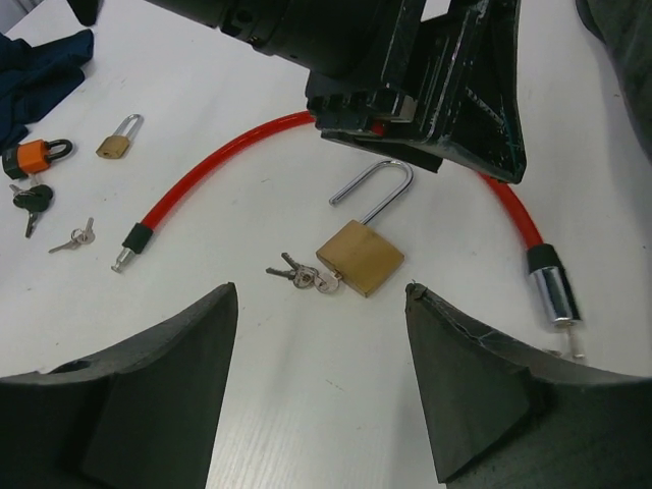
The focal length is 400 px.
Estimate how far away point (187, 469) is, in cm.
9.5
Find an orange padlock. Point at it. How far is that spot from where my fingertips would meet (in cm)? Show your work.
Where the fingertips would meet: pixel (320, 290), depth ~ 14.9 cm
Orange padlock: pixel (23, 160), depth ~ 44.8 cm
Forward = object depth - fingertip depth = 44.8 - 14.9 = 29.9 cm
Right of the fingertips ~ -34.2 cm
Down from the fingertips ~ -11.4 cm
Distance = sqrt(forward**2 + right**2 + down**2) = sqrt(29.9**2 + (-34.2)**2 + (-11.4)**2) = 46.8 cm
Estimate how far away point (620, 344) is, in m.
0.263
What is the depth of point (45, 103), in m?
0.533
